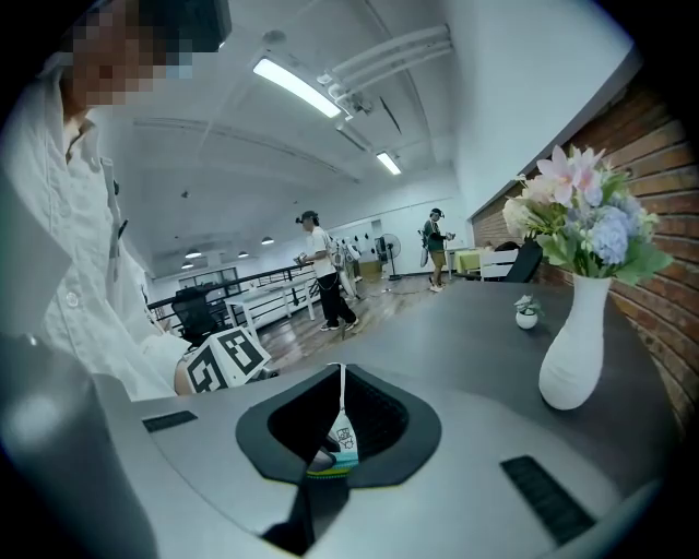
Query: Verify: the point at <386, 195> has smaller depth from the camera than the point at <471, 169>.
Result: No
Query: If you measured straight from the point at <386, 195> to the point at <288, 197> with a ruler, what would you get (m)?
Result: Approximately 3.0m
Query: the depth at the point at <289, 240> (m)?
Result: Approximately 5.0m
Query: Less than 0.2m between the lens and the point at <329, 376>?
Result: Yes
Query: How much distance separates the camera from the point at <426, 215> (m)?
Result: Approximately 4.2m
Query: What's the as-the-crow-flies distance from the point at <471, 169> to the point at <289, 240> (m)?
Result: Approximately 4.9m
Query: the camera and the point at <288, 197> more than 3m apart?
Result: Yes
